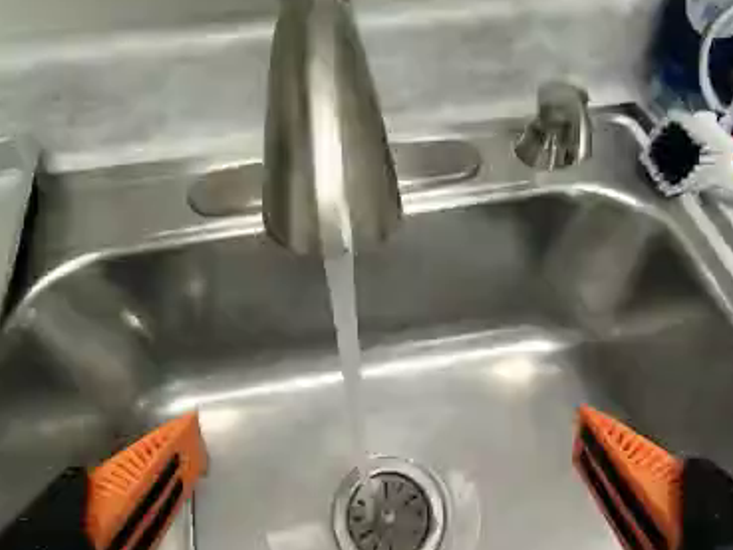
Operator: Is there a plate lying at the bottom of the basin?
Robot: No, there is no plate in the basin.
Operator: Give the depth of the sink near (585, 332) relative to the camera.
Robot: 50.4 centimetres
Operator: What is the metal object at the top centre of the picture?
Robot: A faucet
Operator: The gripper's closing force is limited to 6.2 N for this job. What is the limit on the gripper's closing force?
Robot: 6.2 N
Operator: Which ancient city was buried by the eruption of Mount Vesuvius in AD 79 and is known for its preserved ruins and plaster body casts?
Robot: Pompeii
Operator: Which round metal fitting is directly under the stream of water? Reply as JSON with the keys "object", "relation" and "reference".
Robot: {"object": "drain", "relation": "under", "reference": "stream of water"}
